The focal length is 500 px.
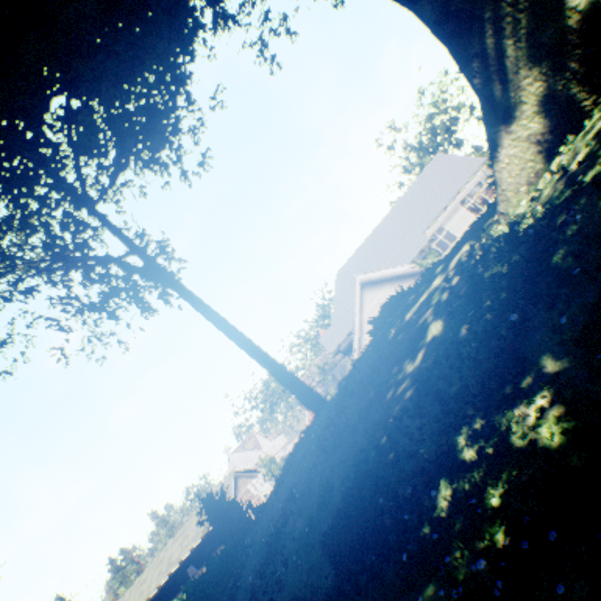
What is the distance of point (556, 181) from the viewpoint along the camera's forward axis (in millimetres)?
7406

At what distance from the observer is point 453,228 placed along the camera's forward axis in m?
46.0

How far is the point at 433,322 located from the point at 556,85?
3.97m

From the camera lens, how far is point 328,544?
759cm

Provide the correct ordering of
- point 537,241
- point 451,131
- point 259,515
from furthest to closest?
point 451,131 > point 259,515 > point 537,241

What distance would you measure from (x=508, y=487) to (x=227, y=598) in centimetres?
1064

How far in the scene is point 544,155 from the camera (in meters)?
8.13

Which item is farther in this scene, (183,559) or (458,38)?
(183,559)

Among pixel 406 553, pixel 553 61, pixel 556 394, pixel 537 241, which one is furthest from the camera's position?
pixel 553 61

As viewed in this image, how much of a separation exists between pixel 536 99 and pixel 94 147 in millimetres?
16185

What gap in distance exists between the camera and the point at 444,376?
7.23 metres

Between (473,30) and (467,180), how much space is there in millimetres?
39939

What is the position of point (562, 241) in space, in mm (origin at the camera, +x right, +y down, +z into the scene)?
(3066, -694, 6375)

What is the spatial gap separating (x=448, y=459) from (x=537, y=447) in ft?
4.25

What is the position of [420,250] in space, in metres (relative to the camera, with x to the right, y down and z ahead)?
(8.45, -3.55, 37.48)

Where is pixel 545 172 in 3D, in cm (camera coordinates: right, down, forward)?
(363, -191, 805)

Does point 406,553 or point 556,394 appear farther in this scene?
point 406,553

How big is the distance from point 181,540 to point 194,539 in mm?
3647

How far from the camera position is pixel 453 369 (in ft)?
23.7

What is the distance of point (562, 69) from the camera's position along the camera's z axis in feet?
26.2

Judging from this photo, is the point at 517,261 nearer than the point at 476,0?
Yes

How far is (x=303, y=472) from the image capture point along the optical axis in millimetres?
11567

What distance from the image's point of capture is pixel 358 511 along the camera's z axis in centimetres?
740
